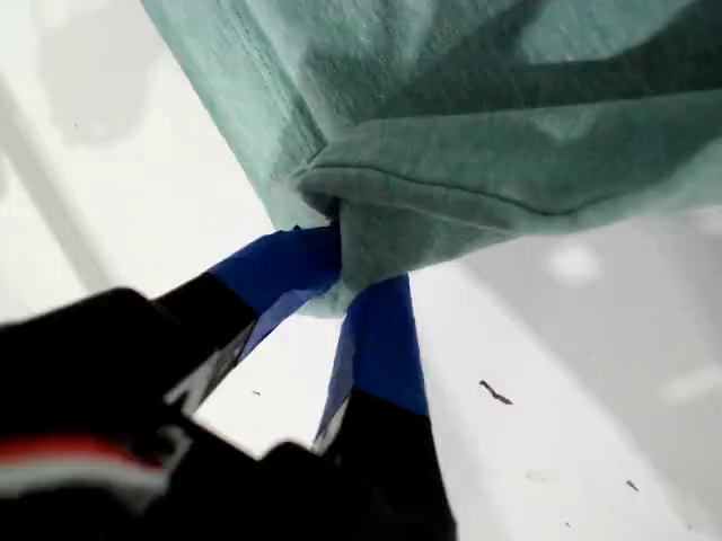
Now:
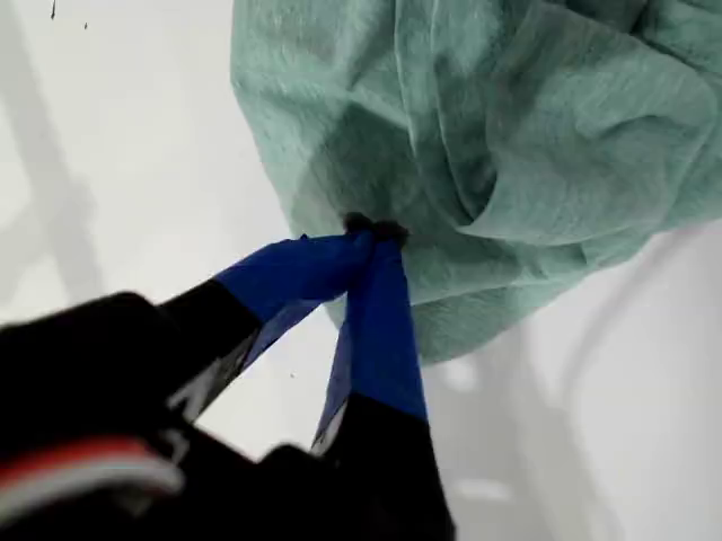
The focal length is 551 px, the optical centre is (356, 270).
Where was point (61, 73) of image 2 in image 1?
out of view
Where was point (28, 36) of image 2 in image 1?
out of view
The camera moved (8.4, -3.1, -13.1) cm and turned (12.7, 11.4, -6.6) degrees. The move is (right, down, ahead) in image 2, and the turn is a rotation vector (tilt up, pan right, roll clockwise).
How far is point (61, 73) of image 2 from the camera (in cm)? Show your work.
Match in image 1: out of view, so can't triangulate
Depth ~ 25.2 cm
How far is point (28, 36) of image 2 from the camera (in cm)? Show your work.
Match in image 1: out of view, so can't triangulate
Depth ~ 25.3 cm
